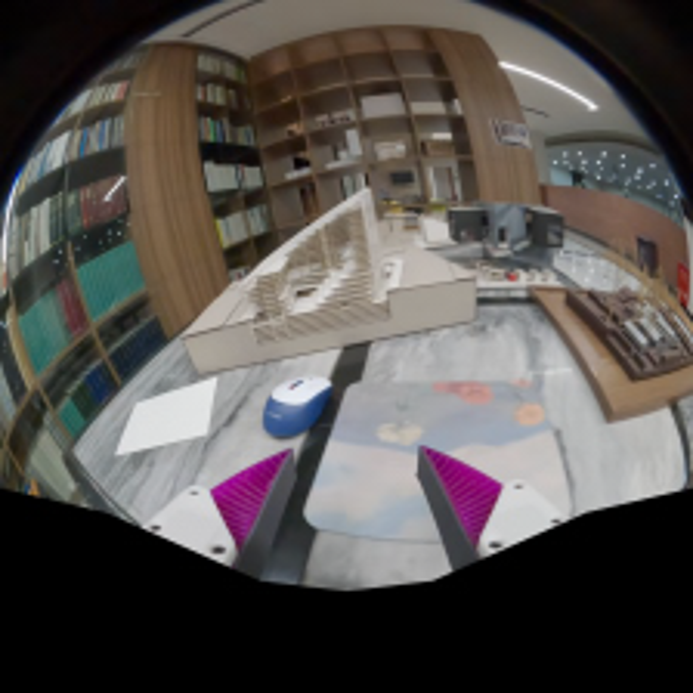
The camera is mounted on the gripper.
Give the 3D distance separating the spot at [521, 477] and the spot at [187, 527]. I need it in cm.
about 26.0 centimetres
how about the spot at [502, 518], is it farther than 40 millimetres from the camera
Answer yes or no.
yes
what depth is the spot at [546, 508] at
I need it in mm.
about 63 millimetres
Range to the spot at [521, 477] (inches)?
about 7.5 inches
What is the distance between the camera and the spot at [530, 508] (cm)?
about 6.7 centimetres
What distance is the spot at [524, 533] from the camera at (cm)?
about 5.5 centimetres
